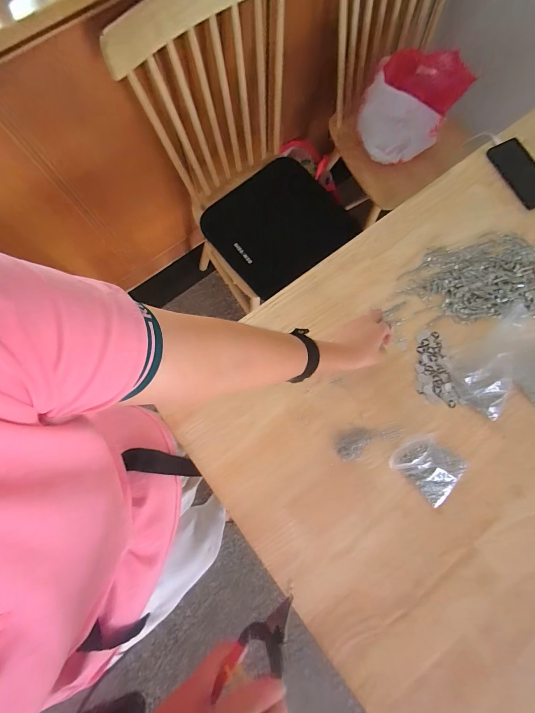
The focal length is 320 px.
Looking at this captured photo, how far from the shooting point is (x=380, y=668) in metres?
0.49

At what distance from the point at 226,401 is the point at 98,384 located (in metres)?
0.36

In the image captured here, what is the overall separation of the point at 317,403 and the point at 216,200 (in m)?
0.76

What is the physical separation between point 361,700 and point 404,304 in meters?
0.63

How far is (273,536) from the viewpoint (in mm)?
529

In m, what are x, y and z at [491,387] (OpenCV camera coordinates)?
(0.355, 0.049, 0.512)

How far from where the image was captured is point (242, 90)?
2.861ft

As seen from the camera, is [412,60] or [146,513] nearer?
[146,513]

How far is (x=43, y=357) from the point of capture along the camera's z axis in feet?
0.55

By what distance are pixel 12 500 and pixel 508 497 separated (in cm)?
67.5

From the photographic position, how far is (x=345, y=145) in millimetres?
1129

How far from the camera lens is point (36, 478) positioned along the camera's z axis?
0.20m

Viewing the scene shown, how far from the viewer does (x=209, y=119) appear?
0.88 meters

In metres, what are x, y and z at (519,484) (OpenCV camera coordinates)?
(0.428, 0.217, 0.547)

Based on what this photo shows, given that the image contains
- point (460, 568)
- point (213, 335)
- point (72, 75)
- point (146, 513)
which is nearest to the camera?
point (213, 335)

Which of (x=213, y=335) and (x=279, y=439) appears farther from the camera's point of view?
(x=279, y=439)

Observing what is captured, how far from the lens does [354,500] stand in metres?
0.54

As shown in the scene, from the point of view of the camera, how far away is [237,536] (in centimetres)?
115.9

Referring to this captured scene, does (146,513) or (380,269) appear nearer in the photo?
(146,513)

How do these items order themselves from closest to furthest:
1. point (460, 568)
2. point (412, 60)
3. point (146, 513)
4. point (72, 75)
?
point (146, 513) < point (460, 568) < point (72, 75) < point (412, 60)

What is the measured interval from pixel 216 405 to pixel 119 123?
2.339ft

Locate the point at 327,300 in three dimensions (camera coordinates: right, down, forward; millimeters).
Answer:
(114, -105, 608)

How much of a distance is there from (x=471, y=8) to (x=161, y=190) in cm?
104.6
